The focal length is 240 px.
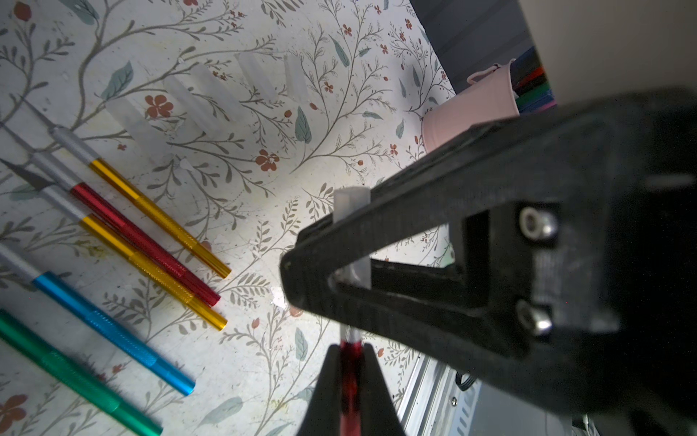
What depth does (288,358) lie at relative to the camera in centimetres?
18.2

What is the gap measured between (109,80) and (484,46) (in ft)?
1.64

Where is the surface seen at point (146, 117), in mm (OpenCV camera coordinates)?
(-127, -59, 154)

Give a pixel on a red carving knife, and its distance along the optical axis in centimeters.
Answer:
(350, 380), 8.1 centimeters

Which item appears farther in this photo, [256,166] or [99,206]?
[256,166]

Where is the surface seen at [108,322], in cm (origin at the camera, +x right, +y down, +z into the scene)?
(-12.3, 5.0, 12.6)

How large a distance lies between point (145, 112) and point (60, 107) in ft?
0.12

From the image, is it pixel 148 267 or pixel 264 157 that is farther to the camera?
pixel 264 157

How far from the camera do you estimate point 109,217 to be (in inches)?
5.19

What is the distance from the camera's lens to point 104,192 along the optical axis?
136mm

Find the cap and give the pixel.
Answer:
(350, 206)

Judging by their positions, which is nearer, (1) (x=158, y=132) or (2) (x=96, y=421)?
(2) (x=96, y=421)

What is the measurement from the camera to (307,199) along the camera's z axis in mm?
215

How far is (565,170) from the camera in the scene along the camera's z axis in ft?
0.14

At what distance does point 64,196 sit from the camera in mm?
123

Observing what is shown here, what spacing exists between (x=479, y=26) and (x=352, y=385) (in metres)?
0.52

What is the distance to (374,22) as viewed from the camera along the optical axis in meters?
0.32

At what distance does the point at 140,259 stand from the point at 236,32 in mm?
178

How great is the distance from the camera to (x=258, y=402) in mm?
165
